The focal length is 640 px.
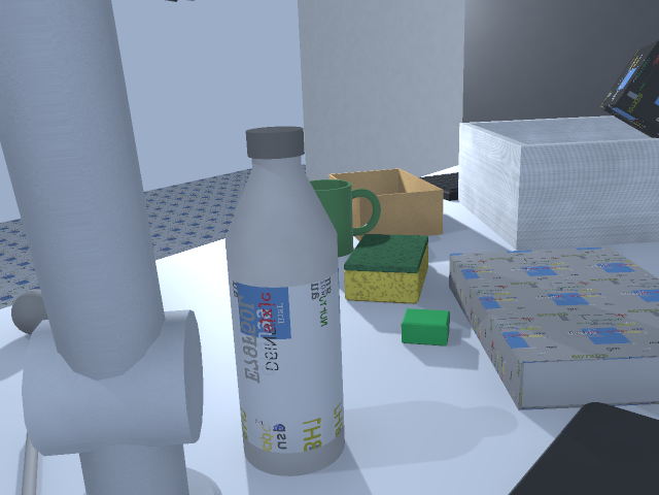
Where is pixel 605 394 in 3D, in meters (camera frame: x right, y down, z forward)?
(0.179, 0.095, 0.412)

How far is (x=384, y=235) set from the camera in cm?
68.5

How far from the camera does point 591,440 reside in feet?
1.19

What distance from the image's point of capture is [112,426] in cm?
24.2

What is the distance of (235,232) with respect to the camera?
33.1cm

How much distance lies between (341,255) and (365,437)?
36.6cm

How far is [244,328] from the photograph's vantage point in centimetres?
33.9

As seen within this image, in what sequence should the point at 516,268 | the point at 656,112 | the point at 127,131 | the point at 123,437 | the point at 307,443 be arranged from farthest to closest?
the point at 656,112, the point at 516,268, the point at 307,443, the point at 123,437, the point at 127,131

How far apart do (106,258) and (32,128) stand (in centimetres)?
4.9

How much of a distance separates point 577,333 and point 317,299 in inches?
8.21

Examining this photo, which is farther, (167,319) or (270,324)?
(270,324)

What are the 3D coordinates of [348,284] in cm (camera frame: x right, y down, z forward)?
(1.8, 3.5, 60.0)

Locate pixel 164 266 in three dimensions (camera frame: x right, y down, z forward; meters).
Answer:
(-0.190, 0.022, 0.730)

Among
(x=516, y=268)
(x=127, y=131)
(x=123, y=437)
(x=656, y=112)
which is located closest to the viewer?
(x=127, y=131)

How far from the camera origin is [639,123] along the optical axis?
81.3cm

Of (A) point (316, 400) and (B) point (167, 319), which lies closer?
(B) point (167, 319)

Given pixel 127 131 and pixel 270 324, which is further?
pixel 270 324

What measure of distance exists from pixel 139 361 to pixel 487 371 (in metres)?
0.29

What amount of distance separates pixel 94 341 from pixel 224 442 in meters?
0.18

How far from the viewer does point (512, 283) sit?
537 mm

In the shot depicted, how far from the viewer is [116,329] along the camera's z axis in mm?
231

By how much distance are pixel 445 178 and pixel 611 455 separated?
761mm

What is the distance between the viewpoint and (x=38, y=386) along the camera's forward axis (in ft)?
0.78
